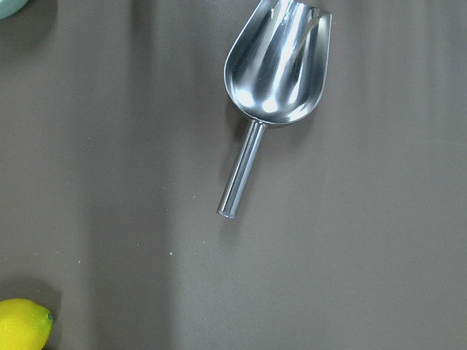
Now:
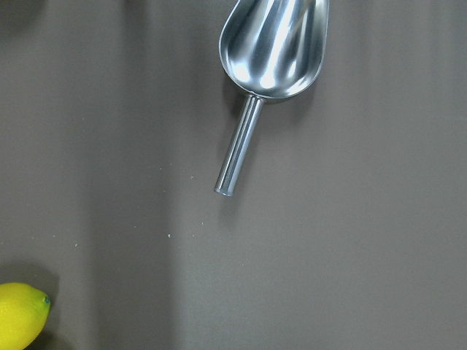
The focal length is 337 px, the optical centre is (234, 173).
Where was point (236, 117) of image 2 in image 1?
[238, 141]
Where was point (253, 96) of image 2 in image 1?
[256, 121]
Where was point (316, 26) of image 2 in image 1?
[317, 53]
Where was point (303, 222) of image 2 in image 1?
[302, 241]
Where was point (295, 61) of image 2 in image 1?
[296, 86]
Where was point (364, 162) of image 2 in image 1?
[362, 184]
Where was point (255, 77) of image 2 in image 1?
[257, 102]
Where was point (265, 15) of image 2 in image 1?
[268, 41]
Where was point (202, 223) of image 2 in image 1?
[203, 242]
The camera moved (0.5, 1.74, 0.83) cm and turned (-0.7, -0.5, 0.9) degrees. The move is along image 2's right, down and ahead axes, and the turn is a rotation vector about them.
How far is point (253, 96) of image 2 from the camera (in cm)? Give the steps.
Match in image 1: (256, 121)
Lens distortion: small
Corrected for the turn = (256, 121) rotated by (0.7, 0.5, -0.9) degrees = (258, 116)
Shift in y = 116 - 96 = 20 px
Pixels from centre = 116 - 173 = -57 px
Depth = (focal length × move down - pixels from centre × move ahead) / shift = (337 × 1.74 - (-57) × 0.83) / 20 = (586.38 - (-47.31)) / 20 = 633.69 / 20 = 31.7 cm
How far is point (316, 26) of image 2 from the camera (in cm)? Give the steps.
Match in image 1: (317, 53)
Lens distortion: small
Corrected for the turn = (317, 53) rotated by (0.7, 0.5, -0.9) degrees = (319, 47)
Shift in y = 47 - 26 = 21 px
Pixels from centre = 47 - 173 = -126 px
Depth = (focal length × move down - pixels from centre × move ahead) / shift = (337 × 1.74 - (-126) × 0.83) / 21 = (586.38 - (-104.58)) / 21 = 690.96 / 21 = 32.9 cm
